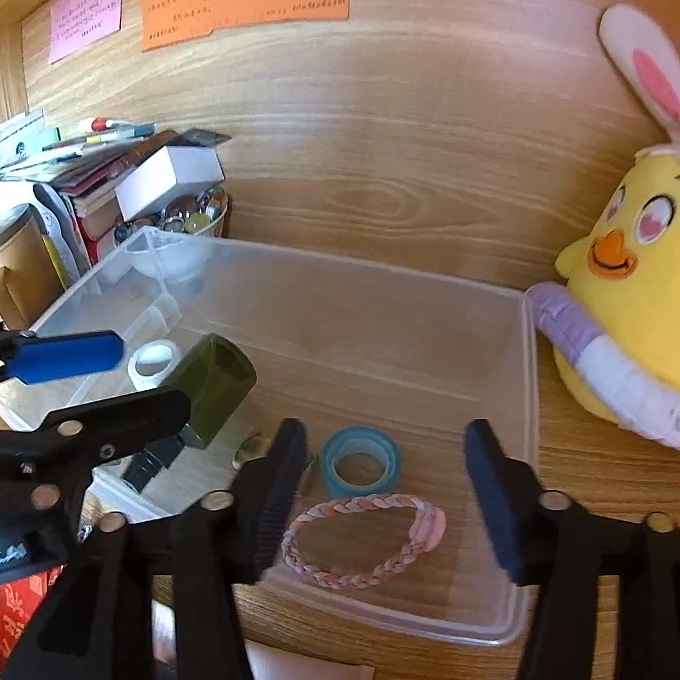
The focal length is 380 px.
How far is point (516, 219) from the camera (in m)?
0.276
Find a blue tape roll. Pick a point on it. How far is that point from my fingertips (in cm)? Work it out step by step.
Where the fingertips would meet: pixel (385, 440), depth: about 12.9 cm
Blue tape roll: pixel (347, 442), depth: about 18.1 cm
Ahead = object depth - fingertip depth = 18.1 - 12.9 = 5.2 cm
Right of the fingertips: about -1.8 cm
Down from the fingertips: about 1.5 cm
Distance = sqrt(ahead^2 + right^2 + down^2) = sqrt(5.2^2 + (-1.8)^2 + 1.5^2) = 5.7 cm
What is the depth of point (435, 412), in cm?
22.0
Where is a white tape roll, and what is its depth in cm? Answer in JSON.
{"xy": [159, 357], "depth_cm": 20.1}
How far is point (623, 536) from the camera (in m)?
0.065
